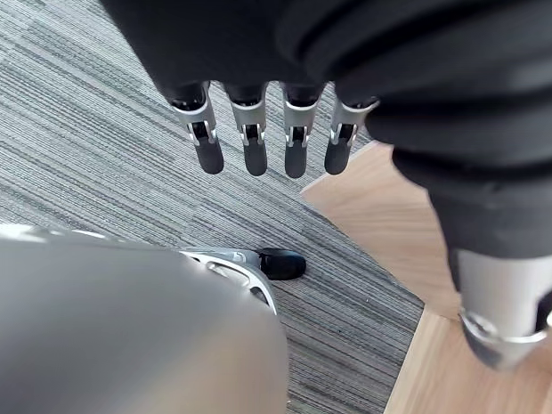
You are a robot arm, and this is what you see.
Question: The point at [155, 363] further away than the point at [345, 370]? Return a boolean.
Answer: False

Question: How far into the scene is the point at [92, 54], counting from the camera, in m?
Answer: Approximately 0.59 m.

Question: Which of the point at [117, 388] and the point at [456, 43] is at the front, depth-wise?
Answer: The point at [456, 43].

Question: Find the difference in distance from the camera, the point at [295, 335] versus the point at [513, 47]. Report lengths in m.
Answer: Approximately 0.56 m.

